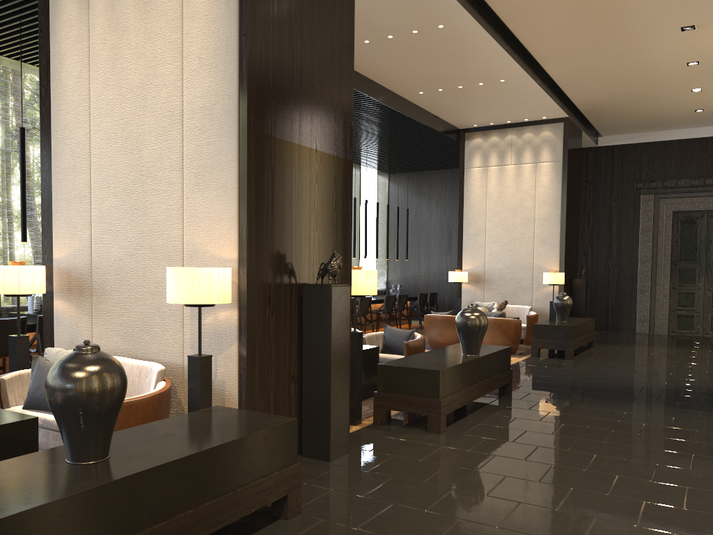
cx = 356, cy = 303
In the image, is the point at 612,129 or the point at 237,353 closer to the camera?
the point at 237,353

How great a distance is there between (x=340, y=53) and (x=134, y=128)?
1.61 m

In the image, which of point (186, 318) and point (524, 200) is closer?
point (186, 318)

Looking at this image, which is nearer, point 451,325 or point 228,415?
point 228,415

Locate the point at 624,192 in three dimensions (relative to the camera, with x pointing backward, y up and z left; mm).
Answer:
(-13686, 2473, -5944)

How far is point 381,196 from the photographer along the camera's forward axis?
1673 centimetres

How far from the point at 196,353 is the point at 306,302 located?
804mm

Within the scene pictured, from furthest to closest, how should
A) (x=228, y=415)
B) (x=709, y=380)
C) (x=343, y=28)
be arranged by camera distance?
(x=709, y=380) > (x=343, y=28) > (x=228, y=415)

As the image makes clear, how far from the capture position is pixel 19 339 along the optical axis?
459cm

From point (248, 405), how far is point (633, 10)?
6.57m

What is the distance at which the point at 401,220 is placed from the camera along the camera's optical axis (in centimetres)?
1651

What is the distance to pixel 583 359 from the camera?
9.42 metres

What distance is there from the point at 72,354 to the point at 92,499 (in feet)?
1.96

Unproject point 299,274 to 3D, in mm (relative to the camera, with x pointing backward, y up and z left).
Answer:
(-4305, 209, 396)

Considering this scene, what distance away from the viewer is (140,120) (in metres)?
4.29

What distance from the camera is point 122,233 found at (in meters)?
4.43

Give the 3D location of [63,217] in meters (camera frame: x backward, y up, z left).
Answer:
(-4.77, 0.67, 2.27)

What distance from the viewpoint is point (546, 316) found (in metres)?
11.7

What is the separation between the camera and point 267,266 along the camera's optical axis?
3998mm

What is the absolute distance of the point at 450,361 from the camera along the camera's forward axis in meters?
5.42

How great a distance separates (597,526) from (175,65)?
3.79 metres

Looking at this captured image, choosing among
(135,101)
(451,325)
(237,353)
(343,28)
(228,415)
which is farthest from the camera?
(451,325)

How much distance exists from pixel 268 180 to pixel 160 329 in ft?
4.21
